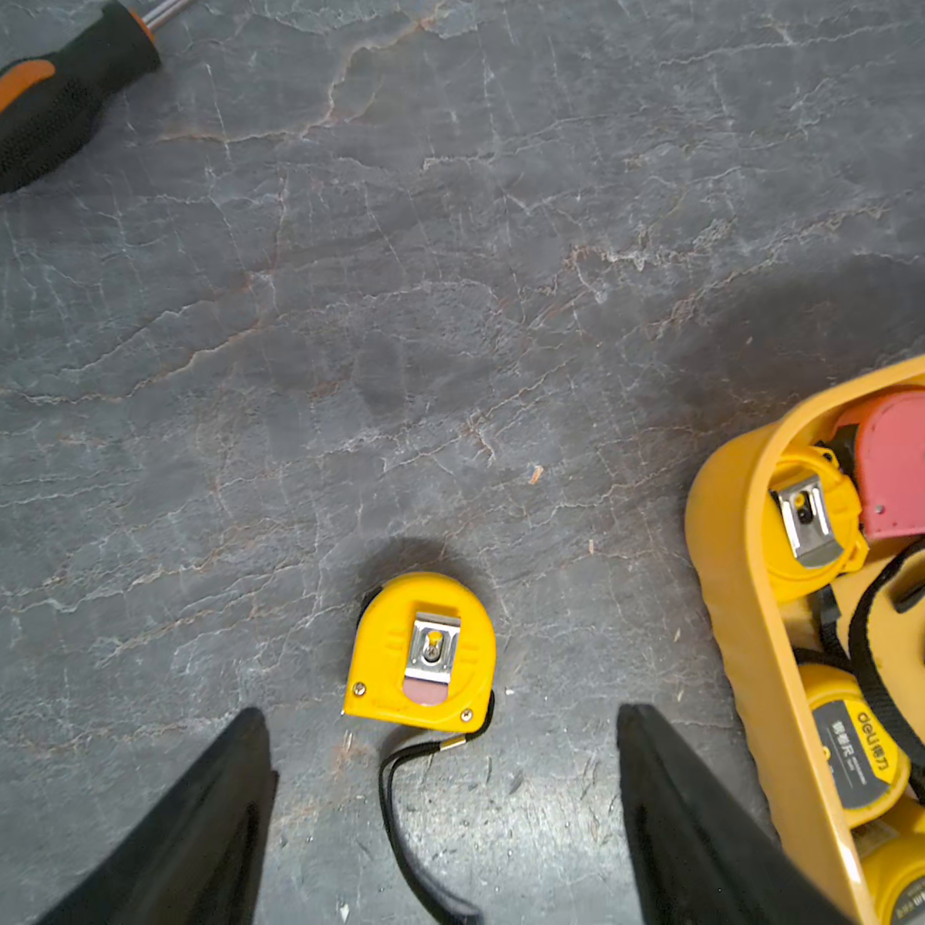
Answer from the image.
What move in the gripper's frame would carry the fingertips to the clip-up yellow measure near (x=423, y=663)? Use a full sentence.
Move the gripper 0.5 cm left, 7.3 cm down and 8.3 cm forward.

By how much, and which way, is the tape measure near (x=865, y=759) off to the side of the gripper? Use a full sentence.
In the left-right direction, the tape measure near (x=865, y=759) is displaced from the claw by 17.0 cm right.

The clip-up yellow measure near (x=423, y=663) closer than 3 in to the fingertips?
No

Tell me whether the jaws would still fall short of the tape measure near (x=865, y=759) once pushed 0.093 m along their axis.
No

